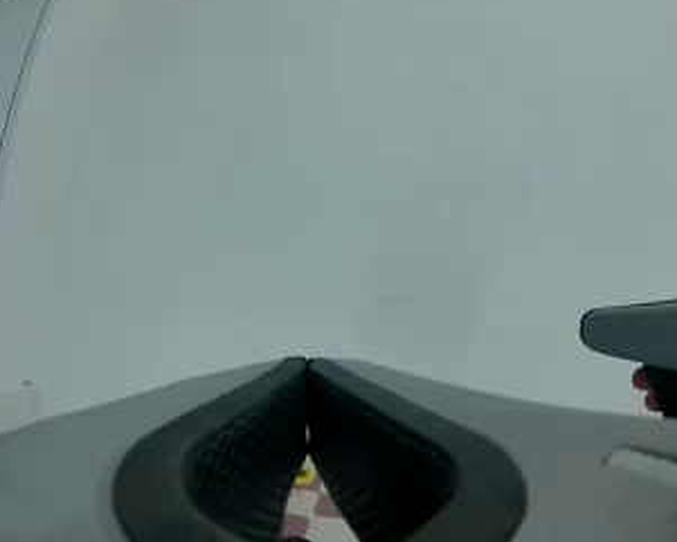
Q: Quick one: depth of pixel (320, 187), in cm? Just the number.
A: 74.0
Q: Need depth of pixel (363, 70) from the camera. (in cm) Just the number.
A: 73.9
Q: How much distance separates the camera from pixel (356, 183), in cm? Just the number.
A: 73.3
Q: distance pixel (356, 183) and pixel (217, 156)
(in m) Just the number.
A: 0.352
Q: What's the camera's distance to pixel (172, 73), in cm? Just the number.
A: 79.3
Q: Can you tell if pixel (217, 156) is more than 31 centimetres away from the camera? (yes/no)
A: Yes.
